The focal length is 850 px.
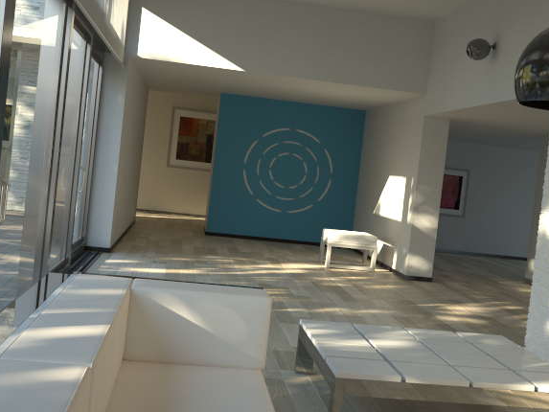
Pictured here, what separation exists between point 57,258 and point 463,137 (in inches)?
313

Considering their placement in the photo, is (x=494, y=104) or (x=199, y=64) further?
(x=199, y=64)

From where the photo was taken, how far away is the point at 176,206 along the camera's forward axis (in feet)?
55.5

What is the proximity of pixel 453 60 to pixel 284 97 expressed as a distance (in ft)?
13.2

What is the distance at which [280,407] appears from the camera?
13.5ft

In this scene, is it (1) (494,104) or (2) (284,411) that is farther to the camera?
(1) (494,104)

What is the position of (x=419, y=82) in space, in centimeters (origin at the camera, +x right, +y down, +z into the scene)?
(170, -144, 987)

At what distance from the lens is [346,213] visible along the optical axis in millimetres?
13365

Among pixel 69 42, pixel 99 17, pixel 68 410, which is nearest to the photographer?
pixel 68 410

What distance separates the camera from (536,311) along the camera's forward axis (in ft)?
19.2

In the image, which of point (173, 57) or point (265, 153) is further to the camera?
point (265, 153)

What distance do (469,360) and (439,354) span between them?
157 mm

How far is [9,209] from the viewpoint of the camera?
4.49 m

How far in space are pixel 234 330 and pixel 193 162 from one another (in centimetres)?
1379

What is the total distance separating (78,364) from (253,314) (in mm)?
1312

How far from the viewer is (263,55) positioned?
967cm

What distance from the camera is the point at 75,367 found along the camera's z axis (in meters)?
1.96

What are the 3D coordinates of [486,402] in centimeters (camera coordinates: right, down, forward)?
(94, 88, 373)

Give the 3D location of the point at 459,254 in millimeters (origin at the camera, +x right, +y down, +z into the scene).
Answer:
(3227, 845, 14664)

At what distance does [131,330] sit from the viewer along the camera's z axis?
3.22 metres

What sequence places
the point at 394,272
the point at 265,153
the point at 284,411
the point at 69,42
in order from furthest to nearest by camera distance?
the point at 265,153
the point at 394,272
the point at 69,42
the point at 284,411

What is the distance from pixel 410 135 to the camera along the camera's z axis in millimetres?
10431

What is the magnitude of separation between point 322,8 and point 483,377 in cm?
665
